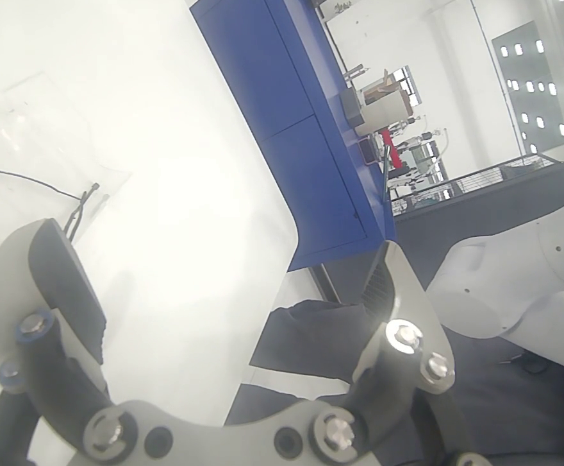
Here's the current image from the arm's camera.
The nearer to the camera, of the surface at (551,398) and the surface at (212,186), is the surface at (212,186).
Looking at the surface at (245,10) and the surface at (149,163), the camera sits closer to the surface at (149,163).
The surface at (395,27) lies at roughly 5.738 m from the camera.
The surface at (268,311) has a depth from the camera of 0.430 m.
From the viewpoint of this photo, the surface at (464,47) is 5.628 m away.
